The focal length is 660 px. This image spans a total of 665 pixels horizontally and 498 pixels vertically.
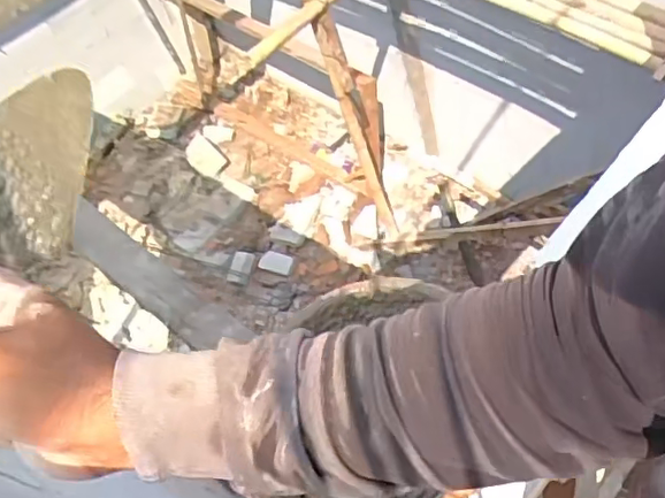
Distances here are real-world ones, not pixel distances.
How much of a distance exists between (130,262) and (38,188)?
159.1 cm

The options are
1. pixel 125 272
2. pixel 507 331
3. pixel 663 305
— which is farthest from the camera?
pixel 125 272

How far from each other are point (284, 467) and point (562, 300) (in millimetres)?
173

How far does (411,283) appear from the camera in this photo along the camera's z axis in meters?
0.665

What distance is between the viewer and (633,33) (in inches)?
91.43

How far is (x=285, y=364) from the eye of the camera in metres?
0.362

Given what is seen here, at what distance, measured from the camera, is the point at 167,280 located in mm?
1955

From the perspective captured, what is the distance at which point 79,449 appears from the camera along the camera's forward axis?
36.9cm

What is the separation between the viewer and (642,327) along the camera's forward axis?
281 mm

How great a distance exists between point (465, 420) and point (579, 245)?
0.115 metres

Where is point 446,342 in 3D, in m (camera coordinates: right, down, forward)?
(0.064, 0.052, 0.354)

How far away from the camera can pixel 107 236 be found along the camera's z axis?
6.697ft

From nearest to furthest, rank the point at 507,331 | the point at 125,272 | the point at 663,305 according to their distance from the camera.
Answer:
the point at 663,305, the point at 507,331, the point at 125,272

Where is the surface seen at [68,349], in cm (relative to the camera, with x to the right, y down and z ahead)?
(-12.9, 5.4, 37.9)

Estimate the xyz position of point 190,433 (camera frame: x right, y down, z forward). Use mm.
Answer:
(-68, 96, 360)

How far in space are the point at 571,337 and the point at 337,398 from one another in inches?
5.06

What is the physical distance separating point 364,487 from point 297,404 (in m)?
0.067

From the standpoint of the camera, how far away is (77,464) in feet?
1.230

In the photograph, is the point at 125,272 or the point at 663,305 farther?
the point at 125,272

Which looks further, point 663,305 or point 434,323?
point 434,323

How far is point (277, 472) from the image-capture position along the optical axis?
1.193 ft

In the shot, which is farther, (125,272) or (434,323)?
(125,272)

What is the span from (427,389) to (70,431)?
17.7 cm
